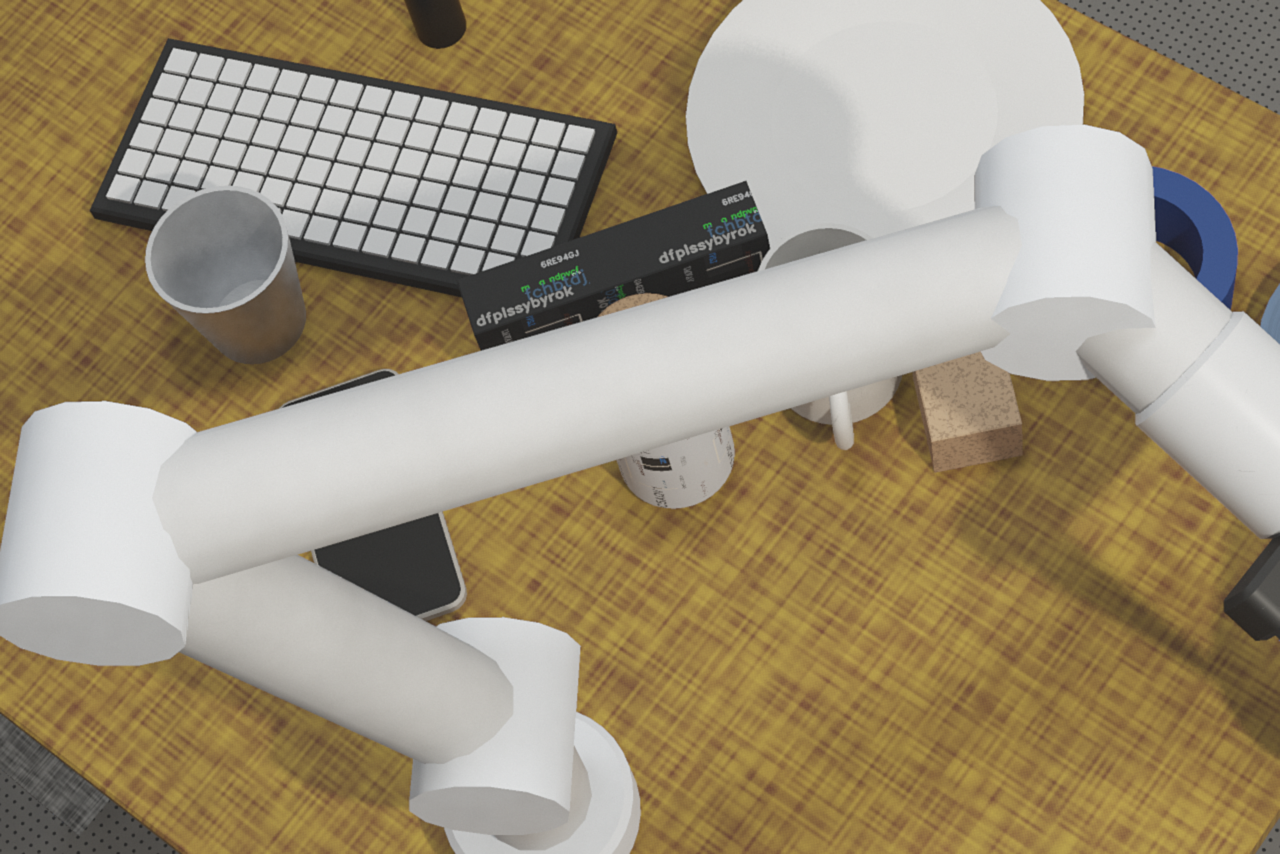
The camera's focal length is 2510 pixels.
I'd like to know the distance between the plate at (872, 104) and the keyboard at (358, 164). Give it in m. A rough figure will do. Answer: 0.3 meters.
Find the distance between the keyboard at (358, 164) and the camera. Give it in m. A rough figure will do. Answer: 1.5 meters.
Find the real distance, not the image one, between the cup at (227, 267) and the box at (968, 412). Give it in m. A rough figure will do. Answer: 0.5 meters.
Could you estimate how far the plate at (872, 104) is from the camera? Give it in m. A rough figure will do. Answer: 1.5 meters.
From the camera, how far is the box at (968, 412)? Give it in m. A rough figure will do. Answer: 1.4 meters.
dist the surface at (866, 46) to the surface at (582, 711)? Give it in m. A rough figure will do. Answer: 0.4 meters.
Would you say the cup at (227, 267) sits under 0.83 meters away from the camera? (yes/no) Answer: No.
